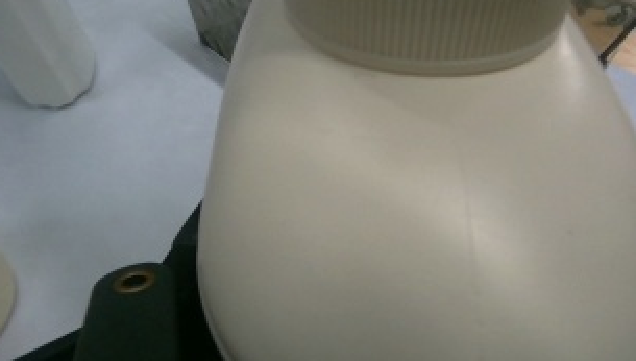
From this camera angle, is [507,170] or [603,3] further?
[603,3]

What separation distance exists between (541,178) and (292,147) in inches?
1.40

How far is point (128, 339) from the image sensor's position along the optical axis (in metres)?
0.069

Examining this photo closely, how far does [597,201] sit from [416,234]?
0.028 metres

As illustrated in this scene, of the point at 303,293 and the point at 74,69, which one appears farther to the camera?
the point at 74,69

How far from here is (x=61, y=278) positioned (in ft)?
0.822

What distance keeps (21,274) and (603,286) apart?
11.01 inches

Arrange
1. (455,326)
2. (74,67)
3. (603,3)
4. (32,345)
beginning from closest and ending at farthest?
1. (455,326)
2. (32,345)
3. (603,3)
4. (74,67)

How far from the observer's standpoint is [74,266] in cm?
25.4

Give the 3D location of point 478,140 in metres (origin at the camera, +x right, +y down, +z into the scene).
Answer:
(0.023, -0.006, 0.063)

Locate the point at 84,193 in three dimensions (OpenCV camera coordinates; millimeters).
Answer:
(-141, 7, 282)

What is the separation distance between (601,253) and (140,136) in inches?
11.55

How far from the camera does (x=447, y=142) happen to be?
62 millimetres

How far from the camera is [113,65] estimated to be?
0.348 metres

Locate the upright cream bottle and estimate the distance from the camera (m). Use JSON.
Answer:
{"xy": [434, 222], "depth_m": 0.058}

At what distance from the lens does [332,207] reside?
0.062 m

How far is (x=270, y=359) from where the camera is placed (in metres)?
0.063

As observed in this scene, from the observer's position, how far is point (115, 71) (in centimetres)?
34.3
